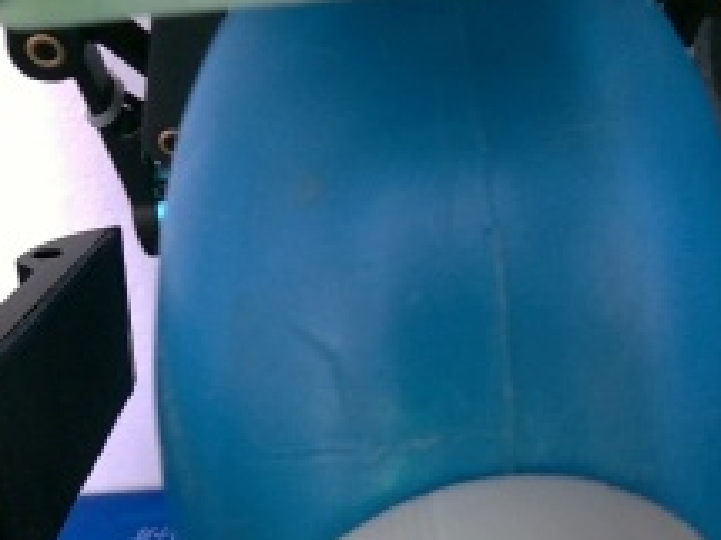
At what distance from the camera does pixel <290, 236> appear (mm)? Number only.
60

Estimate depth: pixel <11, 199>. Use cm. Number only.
26.2

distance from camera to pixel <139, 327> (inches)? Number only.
11.1

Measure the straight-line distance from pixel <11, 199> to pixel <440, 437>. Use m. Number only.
0.247

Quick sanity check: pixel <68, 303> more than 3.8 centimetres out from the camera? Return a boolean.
True

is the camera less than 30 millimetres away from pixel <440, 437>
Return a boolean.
False

